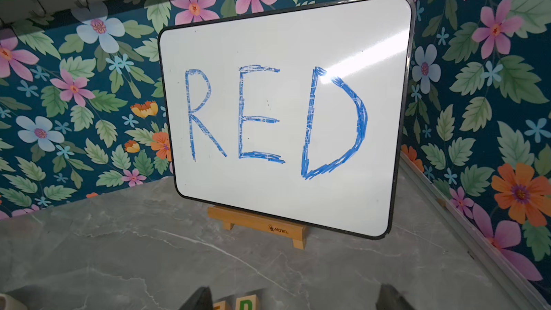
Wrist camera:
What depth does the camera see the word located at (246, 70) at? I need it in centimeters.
roughly 35.5 centimeters
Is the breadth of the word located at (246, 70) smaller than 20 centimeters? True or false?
true
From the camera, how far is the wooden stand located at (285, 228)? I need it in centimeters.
roughly 37.6 centimeters
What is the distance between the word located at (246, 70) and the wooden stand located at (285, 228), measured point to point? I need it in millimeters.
roughly 241 millimeters
